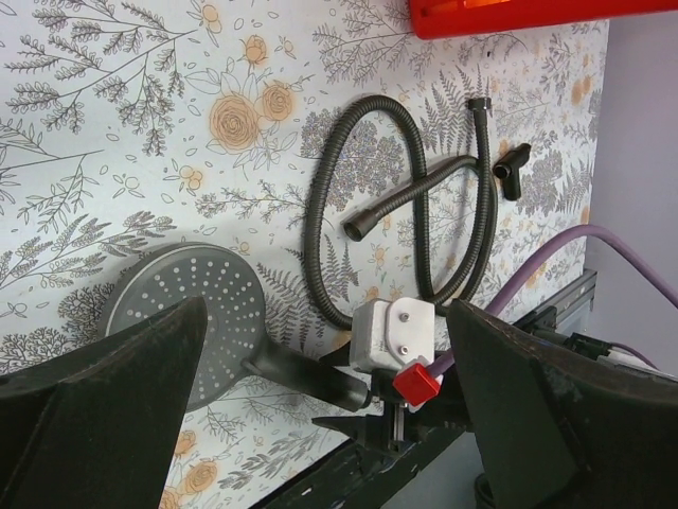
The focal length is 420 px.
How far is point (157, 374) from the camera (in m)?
0.11
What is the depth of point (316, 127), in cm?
35.0
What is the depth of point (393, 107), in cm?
38.6
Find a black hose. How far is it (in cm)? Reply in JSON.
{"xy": [323, 177], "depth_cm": 35.2}
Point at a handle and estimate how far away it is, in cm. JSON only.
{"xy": [277, 363], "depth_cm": 33.4}
